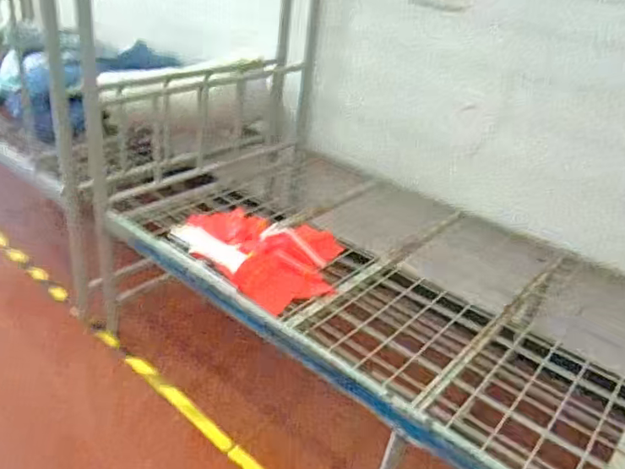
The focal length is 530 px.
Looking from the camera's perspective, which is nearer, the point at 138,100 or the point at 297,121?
the point at 138,100

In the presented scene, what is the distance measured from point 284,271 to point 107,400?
0.658 meters

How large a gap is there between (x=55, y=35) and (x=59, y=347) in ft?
3.161

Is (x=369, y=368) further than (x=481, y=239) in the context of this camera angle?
No

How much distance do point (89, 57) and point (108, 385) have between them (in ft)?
2.978

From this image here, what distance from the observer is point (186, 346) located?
1612mm

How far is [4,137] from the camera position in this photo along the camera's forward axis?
70.19 inches

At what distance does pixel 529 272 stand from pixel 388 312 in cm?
57.6

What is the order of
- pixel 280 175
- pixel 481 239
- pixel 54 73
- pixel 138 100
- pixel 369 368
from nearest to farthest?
1. pixel 369 368
2. pixel 54 73
3. pixel 138 100
4. pixel 481 239
5. pixel 280 175

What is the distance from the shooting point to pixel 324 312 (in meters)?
1.201

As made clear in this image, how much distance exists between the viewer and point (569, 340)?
1.470 meters

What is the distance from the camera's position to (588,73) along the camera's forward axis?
1.593m

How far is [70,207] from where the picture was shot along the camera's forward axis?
1.524m

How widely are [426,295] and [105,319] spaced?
38.73 inches

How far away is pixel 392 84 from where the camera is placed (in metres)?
1.856

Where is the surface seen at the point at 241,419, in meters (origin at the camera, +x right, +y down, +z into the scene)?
(-0.215, 0.555, 1.547)

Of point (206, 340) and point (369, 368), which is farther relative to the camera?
point (206, 340)

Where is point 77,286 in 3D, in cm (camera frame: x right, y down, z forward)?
(-78.5, 17.4, 167.9)

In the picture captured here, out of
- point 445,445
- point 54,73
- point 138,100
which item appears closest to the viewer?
point 445,445

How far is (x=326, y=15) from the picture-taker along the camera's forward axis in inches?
74.19

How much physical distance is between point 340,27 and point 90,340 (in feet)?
4.485

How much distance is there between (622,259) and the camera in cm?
180.4

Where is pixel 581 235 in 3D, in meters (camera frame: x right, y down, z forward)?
(0.907, 0.006, 1.898)
